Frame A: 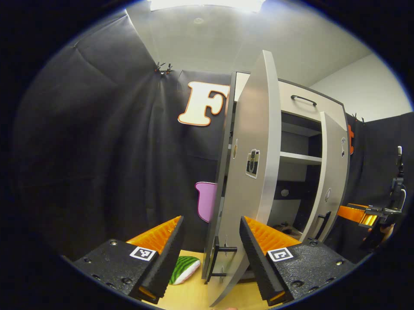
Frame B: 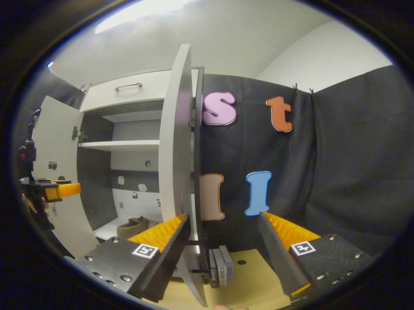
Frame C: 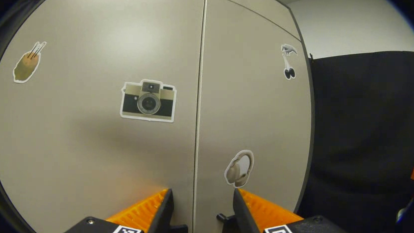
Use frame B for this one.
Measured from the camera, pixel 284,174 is 27.8 inches away.
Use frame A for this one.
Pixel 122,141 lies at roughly 19.2 inches from the camera.
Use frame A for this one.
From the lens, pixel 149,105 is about 25.3 inches away.
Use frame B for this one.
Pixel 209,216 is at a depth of 27.4 inches.
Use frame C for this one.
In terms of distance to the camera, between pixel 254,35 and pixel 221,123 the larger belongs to pixel 254,35.
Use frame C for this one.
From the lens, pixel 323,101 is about 36.0 inches away.
